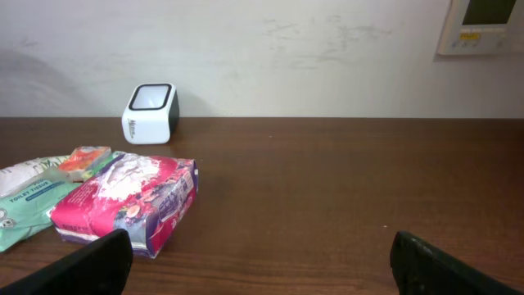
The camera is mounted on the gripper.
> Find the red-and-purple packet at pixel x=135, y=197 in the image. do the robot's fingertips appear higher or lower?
lower
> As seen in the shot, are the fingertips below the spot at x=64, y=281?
no
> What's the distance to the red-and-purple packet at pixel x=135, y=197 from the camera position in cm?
29.3
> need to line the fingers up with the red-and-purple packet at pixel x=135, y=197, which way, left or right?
left
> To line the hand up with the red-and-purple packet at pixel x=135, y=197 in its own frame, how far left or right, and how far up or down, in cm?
left by 13.9, down by 10.2
